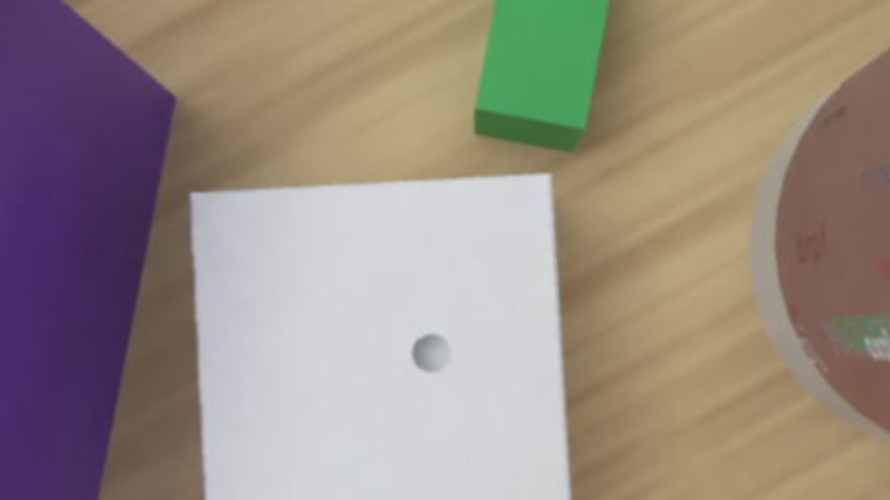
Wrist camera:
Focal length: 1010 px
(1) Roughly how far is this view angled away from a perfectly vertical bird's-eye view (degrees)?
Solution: 6
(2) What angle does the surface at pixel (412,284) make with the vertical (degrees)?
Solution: 90
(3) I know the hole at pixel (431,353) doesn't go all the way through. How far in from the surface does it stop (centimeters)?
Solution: 0.4
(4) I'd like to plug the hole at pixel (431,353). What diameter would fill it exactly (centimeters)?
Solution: 0.5
